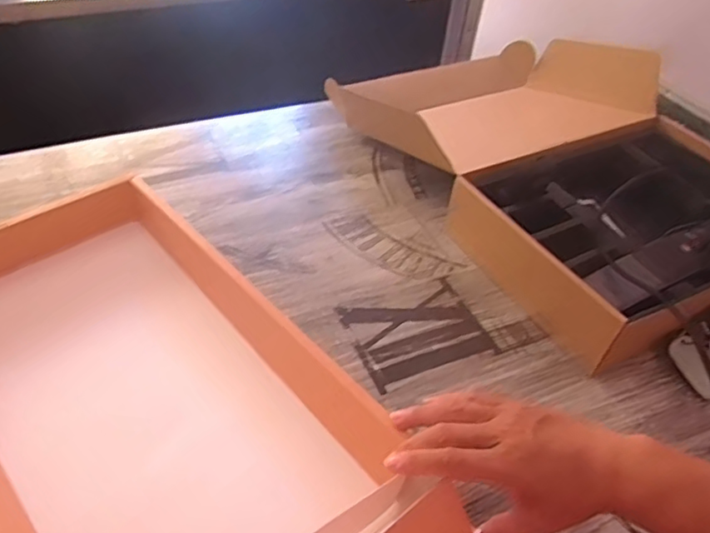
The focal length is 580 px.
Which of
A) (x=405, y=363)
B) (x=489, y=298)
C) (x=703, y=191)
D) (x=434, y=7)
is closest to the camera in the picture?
(x=405, y=363)

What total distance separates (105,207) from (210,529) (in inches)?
15.51

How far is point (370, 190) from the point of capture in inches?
31.30

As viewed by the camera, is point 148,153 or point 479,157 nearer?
point 148,153

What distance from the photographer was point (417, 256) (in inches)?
27.75

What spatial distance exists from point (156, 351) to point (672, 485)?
1.557 feet

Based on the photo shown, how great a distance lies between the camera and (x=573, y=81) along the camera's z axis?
3.146 ft

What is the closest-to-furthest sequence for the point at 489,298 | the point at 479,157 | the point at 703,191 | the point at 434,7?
the point at 489,298 < the point at 703,191 < the point at 479,157 < the point at 434,7

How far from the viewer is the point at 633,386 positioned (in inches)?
23.10

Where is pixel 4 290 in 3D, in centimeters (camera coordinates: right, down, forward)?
(-39.0, 2.7, 62.6)

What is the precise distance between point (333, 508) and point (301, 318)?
0.209 metres

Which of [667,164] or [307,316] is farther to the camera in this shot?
[667,164]

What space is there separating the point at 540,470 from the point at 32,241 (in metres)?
0.579

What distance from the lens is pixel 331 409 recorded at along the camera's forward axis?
0.507 m

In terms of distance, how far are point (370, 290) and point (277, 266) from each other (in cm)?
11.4

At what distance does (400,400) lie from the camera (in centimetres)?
54.6

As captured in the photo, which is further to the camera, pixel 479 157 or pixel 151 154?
pixel 479 157

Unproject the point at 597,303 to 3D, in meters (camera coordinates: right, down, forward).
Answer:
(0.230, 0.036, 0.556)

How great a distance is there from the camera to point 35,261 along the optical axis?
0.656 metres

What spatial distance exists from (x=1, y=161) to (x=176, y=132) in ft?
0.801

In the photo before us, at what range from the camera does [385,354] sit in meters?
0.593

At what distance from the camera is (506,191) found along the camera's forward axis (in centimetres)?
67.2

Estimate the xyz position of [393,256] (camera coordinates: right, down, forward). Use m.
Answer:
(0.045, -0.011, 0.701)
